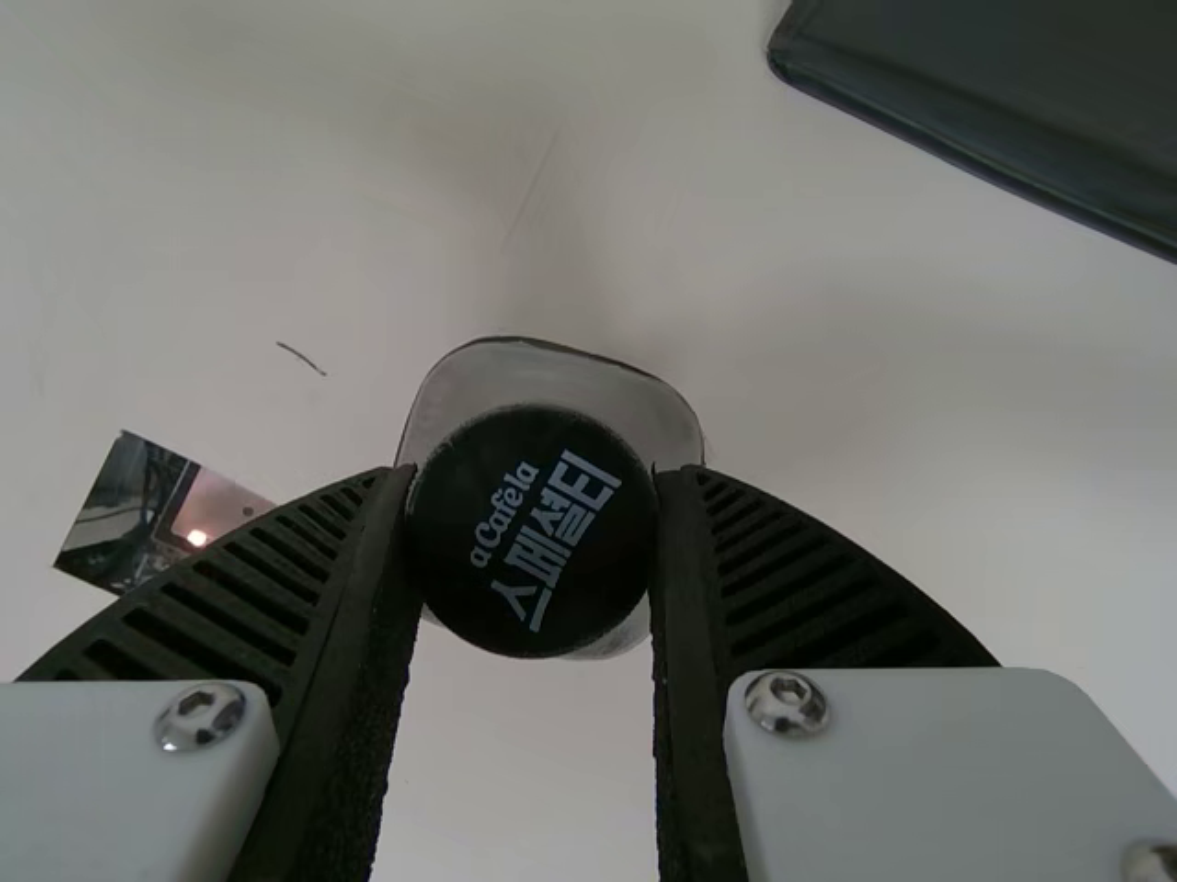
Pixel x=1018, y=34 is 2.8in above the work surface.
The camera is 11.2in above the work surface.
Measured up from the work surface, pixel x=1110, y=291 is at 0.0in.
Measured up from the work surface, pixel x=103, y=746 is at 8.8in.
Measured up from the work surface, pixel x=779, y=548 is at 7.5in.
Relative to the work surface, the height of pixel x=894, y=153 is 0.0in.
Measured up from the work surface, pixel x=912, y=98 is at 0.8in.
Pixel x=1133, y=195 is 1.0in above the work surface.
